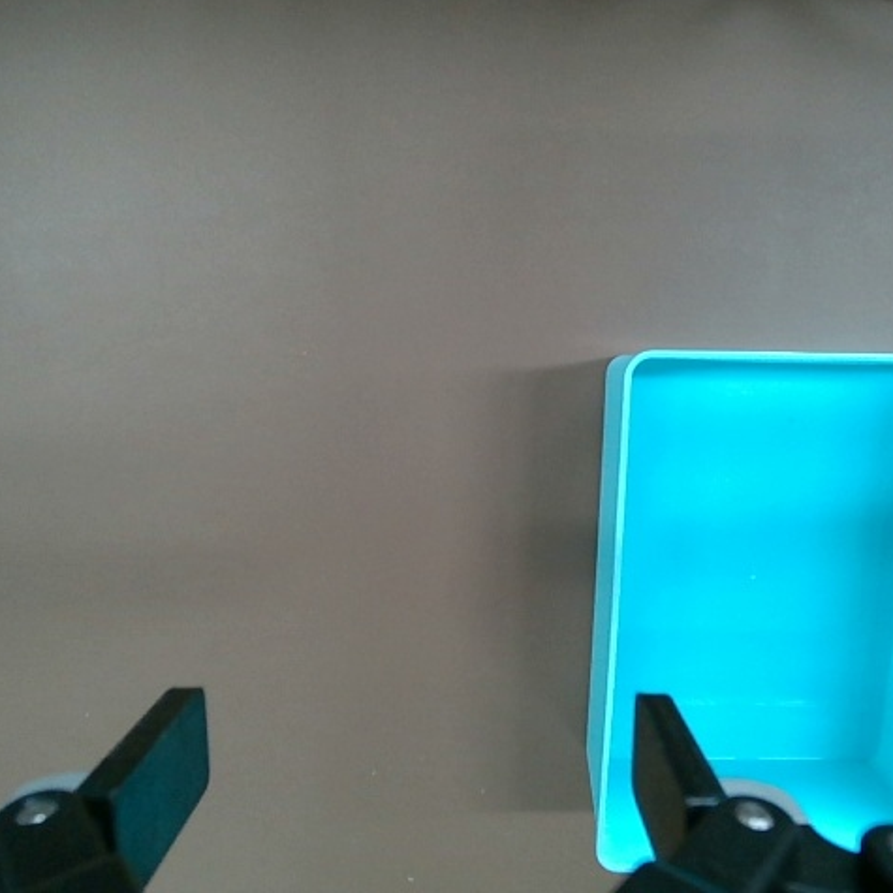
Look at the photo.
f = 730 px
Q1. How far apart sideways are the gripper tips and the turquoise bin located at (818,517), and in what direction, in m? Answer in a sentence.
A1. In the left-right direction, the turquoise bin located at (818,517) is displaced from the claw by 0.255 meters to the right.

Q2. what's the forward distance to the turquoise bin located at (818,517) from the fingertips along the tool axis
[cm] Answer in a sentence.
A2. Along the gripper's pointing direction, the turquoise bin located at (818,517) lies ahead of the fingertips by 33.9 centimeters.

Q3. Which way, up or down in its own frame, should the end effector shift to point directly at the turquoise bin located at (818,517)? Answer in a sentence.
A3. In gripper coordinates, the vertical direction toward the turquoise bin located at (818,517) is down.

